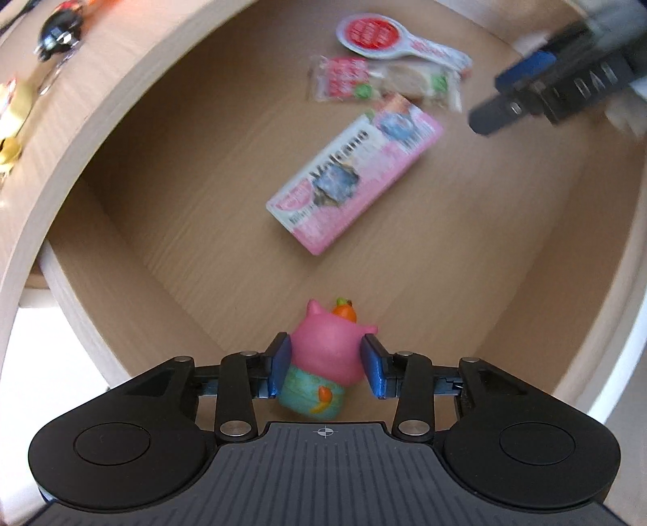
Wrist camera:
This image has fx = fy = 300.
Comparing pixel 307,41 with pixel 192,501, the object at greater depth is pixel 307,41.
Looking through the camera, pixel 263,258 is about 19 cm away.
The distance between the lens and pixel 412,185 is 19 cm.
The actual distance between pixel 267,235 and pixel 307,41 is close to 16 cm.
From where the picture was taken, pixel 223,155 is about 19 cm away.
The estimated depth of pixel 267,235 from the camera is 19 cm.
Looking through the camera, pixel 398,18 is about 19 cm away.
